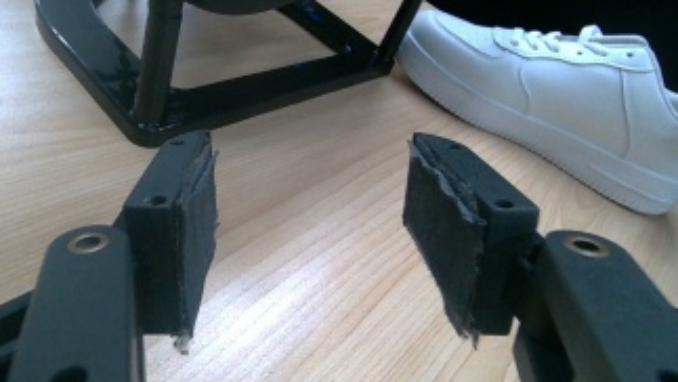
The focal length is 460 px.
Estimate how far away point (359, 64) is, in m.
0.390
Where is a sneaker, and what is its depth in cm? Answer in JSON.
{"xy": [563, 91], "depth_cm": 37.6}
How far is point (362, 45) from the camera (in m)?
0.414
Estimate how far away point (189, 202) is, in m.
0.085
